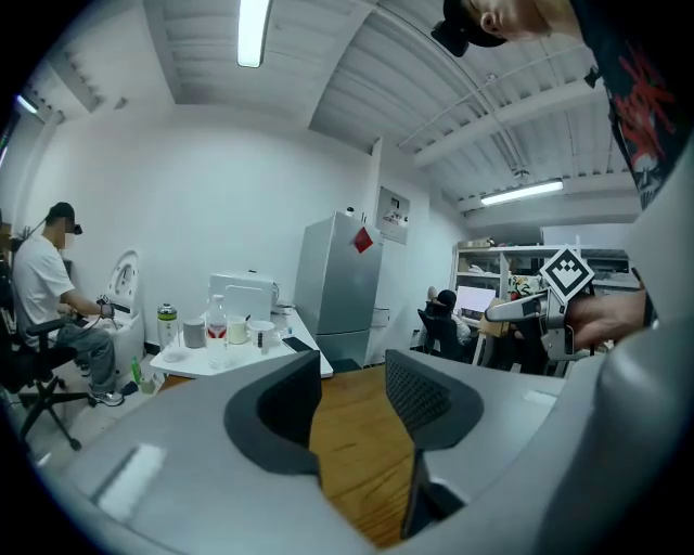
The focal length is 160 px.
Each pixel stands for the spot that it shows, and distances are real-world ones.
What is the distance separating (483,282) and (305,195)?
3.158 m

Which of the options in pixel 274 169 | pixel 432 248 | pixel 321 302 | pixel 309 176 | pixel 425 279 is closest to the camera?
pixel 321 302

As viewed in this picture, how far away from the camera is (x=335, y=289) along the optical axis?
3.679 ft

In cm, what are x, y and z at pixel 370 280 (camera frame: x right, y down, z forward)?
(18.2, 5.3, 130.9)

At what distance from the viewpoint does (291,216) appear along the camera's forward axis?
1.492m

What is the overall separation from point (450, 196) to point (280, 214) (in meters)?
3.107

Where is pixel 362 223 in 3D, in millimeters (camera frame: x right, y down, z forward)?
(115, -382, 1222)

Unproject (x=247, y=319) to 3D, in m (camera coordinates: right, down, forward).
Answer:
(-0.414, 0.190, 0.607)

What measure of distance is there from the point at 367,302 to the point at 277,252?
936 mm

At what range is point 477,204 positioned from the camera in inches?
101.81

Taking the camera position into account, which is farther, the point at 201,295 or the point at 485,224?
the point at 485,224

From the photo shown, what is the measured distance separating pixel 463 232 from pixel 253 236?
12.072 ft

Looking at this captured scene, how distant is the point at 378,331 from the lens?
5.968ft

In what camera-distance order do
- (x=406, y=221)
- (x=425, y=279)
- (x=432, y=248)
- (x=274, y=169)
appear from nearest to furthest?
(x=274, y=169) < (x=406, y=221) < (x=425, y=279) < (x=432, y=248)

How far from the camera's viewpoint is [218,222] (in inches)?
47.76

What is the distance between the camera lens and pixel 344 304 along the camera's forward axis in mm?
1175

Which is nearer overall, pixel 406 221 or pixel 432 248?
pixel 406 221

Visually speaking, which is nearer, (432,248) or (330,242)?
(330,242)

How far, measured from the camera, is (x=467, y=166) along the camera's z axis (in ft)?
6.315

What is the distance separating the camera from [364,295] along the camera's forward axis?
4.216ft

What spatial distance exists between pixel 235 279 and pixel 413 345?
247.3cm

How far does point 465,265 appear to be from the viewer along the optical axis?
264.1 cm

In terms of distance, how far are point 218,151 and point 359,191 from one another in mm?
1573
